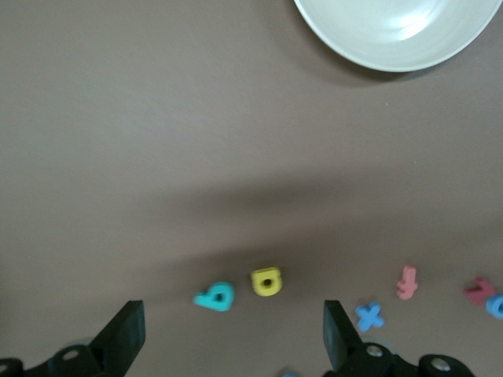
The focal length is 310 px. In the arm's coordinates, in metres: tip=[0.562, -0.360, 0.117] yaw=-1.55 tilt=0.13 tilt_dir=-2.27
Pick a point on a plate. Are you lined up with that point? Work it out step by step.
Plate: pixel (391, 35)
Where the gripper would land: (229, 235)
Gap right in the image ≈ 0.148 m
Gap up in the image ≈ 0.178 m
Image right, in the arm's axes = (cos(yaw), sin(yaw)) = (cos(-1.55), sin(-1.55)) = (0.021, -1.000)
Image up, in the arm's axes = (-sin(yaw), cos(yaw)) = (1.000, 0.021)
Move = gap right × image right + gap up × image up = 0.148 × (0.021, -1.000) + 0.178 × (1.000, 0.021) = (0.181, -0.144) m
Goal = tip + move = (0.562, -0.360) + (0.181, -0.144) = (0.743, -0.504) m
Length of the move = √(0.181² + (-0.144)²) = 0.231 m
Lined up (within 0.02 m)? 0.231 ≥ 0.02, so no
